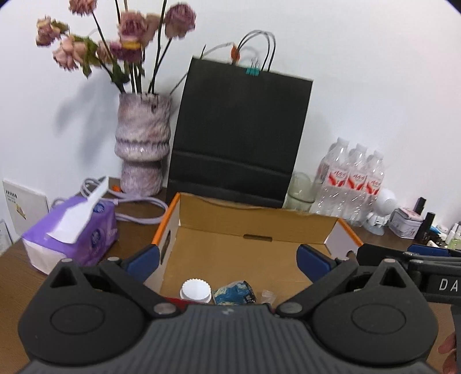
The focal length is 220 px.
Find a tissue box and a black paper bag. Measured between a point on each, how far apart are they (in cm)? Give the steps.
Tissue box: at (100, 234), depth ~ 26.5 cm
Black paper bag: at (241, 121), depth ~ 40.6 cm
Gap across the image ~ 28.9 cm
Depth gap = 40.6 - 26.5 = 14.1 cm
Distance = sqrt(gap across the image**2 + depth gap**2) = sqrt(28.9**2 + 14.1**2) = 32.2 cm
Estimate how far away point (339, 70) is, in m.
0.433
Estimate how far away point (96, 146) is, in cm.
54.7
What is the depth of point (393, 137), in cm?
48.2
